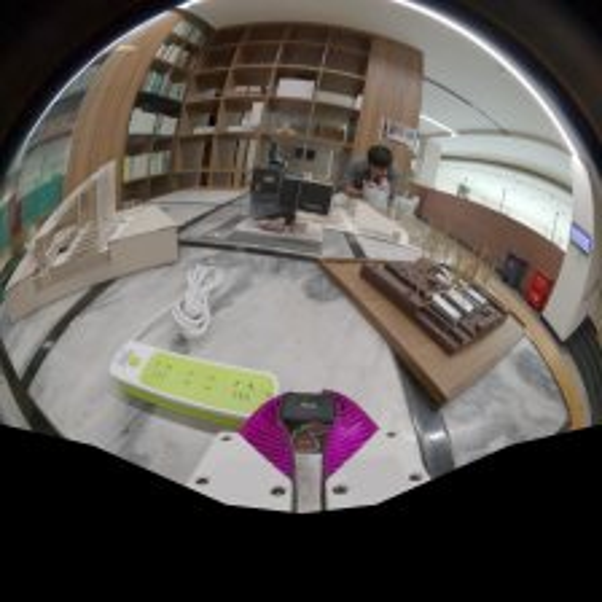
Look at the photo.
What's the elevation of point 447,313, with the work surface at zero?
~0.038 meters.
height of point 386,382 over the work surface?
~0.000 meters.
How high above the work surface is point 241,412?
~0.031 meters.
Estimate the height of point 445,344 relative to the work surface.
~0.017 meters.
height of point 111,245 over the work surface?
~0.078 meters.
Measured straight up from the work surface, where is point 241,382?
~0.031 meters.
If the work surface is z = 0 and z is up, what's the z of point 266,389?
~0.031 meters.
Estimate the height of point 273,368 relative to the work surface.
~0.000 meters.
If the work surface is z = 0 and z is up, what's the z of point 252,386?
~0.031 meters.
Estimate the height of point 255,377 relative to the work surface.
~0.031 meters.
